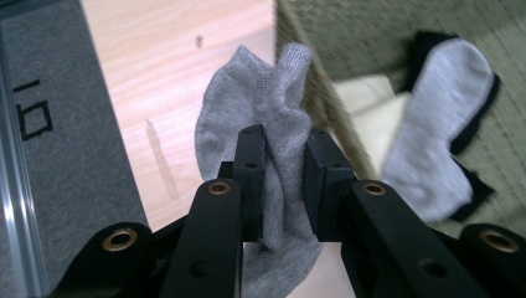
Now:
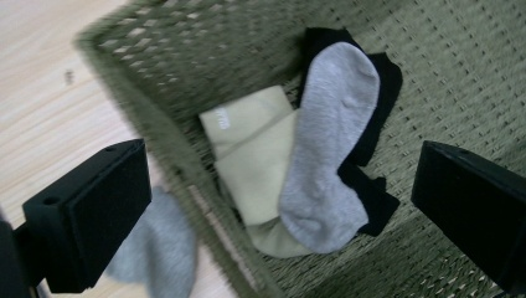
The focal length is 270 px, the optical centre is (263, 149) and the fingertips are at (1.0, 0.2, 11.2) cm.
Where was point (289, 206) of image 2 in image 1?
[394, 174]
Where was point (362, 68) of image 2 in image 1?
[475, 65]
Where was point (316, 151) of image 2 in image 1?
[429, 126]
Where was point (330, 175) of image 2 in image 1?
[442, 147]
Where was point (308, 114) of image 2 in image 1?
[423, 96]
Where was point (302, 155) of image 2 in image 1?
[410, 132]
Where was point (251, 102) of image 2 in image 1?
[359, 84]
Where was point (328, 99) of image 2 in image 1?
[444, 85]
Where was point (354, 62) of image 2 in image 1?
[467, 59]
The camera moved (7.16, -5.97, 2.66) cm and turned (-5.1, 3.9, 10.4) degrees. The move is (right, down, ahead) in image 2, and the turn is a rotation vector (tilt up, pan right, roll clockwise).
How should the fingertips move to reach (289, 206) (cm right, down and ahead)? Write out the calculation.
In image 1: (394, 174)
Lens distortion: small
With the camera's turn undone = (394, 174) rotated by (5.1, -3.9, -10.4) degrees = (372, 128)
Parallax in x = 372 - 289 = 83 px
Pixels from centre = 372 - 263 = 109 px
Depth = (focal length · move right - pixels from centre · move ahead) / parallax = (270 · 7.16 - 109 · 2.66) / 83 = (1933.2 - 289.94) / 83 = 1643.26 / 83 = 19.8 cm
Right of the camera = (x - centre x) · depth / focal length = (289 - 263) · 19.8 / 270 = 1.9 cm
Down from the camera = (y - centre y) · depth / focal length = (206 - 149) · 19.8 / 270 = 4.2 cm
Offset = (right, down, depth) - fingertips = (1.9, 4.2, 19.8) - (1.0, 0.2, 11.2) = (0.9, 4.0, 8.6) cm
Is that point where the fingertips would close? no
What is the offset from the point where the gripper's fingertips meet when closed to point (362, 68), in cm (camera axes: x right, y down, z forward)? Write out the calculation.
In image 1: (475, 65)
Lens distortion: small
With the camera's turn undone = (475, 65) rotated by (5.1, -3.9, -10.4) degrees = (434, 7)
Parallax in x = 434 - 362 = 72 px
Pixels from centre = 434 - 263 = 171 px
Depth = (focal length · move right - pixels from centre · move ahead) / parallax = (270 · 7.16 - 171 · 2.66) / 72 = (1933.2 - 454.86) / 72 = 1478.34 / 72 = 20.5 cm
Right of the camera = (x - centre x) · depth / focal length = (362 - 263) · 20.5 / 270 = 7.5 cm
Down from the camera = (y - centre y) · depth / focal length = (68 - 149) · 20.5 / 270 = -6.2 cm
Offset = (right, down, depth) - fingertips = (7.5, -6.2, 20.5) - (1.0, 0.2, 11.2) = (6.5, -6.4, 9.3) cm
Is that point where the fingertips would close? no
